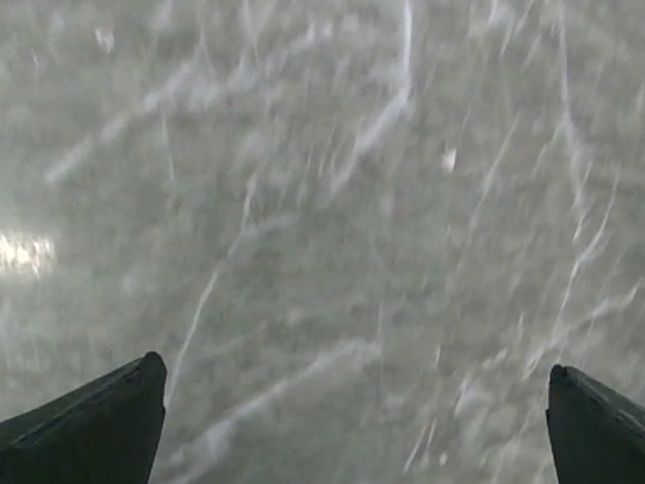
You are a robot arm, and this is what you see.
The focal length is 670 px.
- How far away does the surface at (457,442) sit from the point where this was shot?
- roughly 13.4in
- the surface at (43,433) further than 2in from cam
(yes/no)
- yes
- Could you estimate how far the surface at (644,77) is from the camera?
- roughly 16.7in
